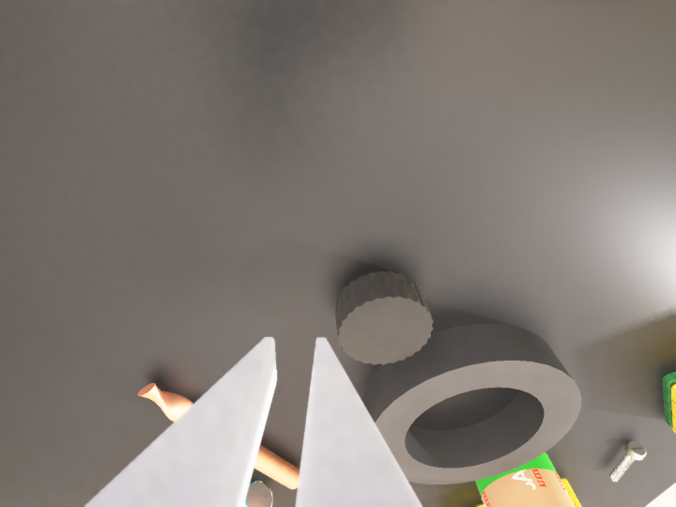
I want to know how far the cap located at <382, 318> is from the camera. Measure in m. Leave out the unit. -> 0.169
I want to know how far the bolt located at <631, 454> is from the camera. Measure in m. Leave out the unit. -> 0.282
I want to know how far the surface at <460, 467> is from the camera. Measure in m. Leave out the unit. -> 0.236
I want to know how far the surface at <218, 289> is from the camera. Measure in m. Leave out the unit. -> 0.173
